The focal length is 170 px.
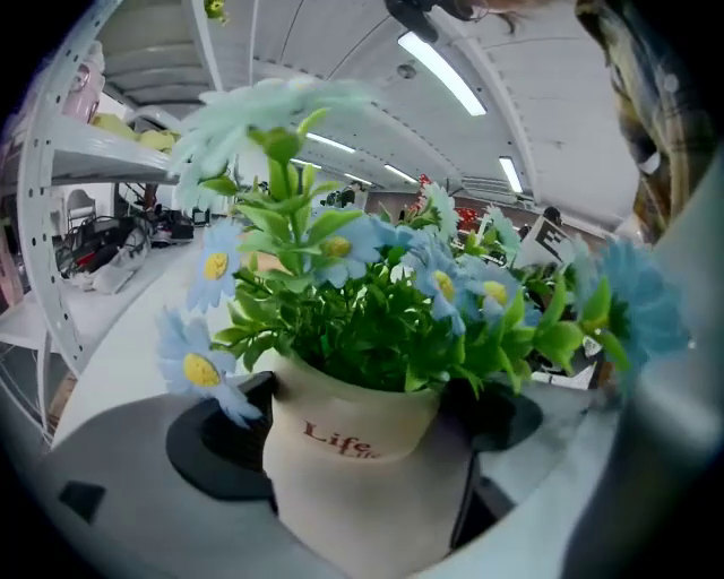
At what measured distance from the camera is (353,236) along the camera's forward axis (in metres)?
0.06

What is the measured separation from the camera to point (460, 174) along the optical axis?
351.1cm

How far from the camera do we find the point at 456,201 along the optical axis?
14.028 feet

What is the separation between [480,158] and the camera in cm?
257.0

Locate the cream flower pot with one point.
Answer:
(356, 454)

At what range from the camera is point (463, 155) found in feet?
9.00

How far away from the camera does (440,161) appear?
3.18 meters

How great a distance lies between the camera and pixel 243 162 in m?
3.58
